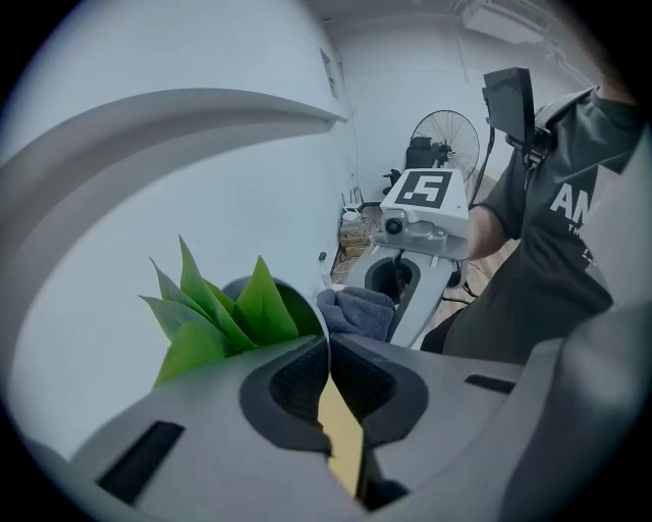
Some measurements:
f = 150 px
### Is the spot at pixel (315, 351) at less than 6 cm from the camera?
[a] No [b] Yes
[a] No

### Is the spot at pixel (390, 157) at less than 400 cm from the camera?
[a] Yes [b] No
[a] Yes

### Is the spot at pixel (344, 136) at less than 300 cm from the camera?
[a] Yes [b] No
[a] Yes

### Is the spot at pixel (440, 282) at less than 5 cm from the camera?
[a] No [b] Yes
[a] No

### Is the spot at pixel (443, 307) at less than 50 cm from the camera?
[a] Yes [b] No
[b] No

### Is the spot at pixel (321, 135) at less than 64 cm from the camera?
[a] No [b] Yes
[a] No

